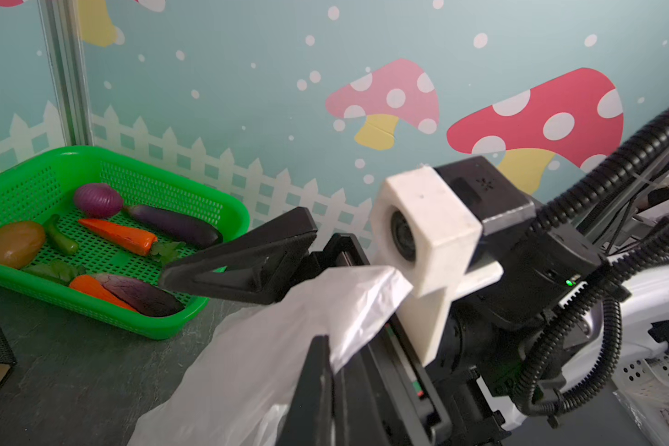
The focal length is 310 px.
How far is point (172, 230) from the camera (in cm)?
56.7
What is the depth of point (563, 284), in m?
0.147
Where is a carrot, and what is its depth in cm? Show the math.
Position in the image: (119, 236)
Endpoints: (78, 222), (152, 245)
Size in pixels = √((152 - 78)² + (245 - 222)²) = 77 px
Actual size ≈ 14.1 cm
Distance from the camera = focal length · actual size / size in pixels = 310 · 14.1 / 77 = 56.8 cm
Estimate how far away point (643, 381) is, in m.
0.614
